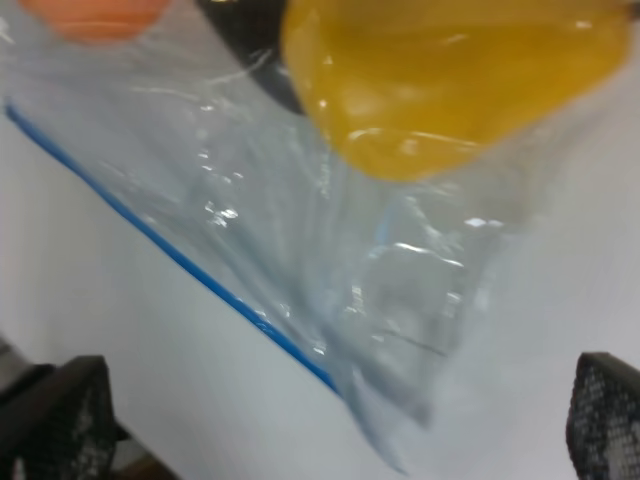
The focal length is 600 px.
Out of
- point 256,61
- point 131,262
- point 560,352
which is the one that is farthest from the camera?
point 131,262

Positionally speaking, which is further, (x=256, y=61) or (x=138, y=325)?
(x=138, y=325)

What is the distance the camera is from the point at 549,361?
0.733 ft

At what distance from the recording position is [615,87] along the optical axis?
0.190 meters

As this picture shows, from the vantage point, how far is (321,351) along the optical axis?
308 mm

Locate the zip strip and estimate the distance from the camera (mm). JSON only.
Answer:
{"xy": [171, 250], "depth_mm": 381}

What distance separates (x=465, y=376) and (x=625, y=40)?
13.7 centimetres

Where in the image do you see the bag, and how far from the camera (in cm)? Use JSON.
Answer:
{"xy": [379, 280], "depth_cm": 27.2}

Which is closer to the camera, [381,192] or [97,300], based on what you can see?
[381,192]

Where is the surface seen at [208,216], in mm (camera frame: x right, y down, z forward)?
(-63, -16, 348)

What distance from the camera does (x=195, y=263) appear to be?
367 mm

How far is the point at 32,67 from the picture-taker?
45.0cm

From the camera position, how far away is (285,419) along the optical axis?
0.340 m

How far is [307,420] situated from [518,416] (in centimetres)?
12.6

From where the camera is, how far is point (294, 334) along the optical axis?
0.319m

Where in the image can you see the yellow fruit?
[450, 80]

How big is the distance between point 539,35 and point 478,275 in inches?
3.51

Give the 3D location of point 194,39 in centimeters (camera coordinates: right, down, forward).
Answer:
(-6.5, -10.9, 32.2)

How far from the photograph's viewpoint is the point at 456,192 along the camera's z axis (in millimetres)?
236

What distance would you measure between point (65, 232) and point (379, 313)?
30.8 centimetres
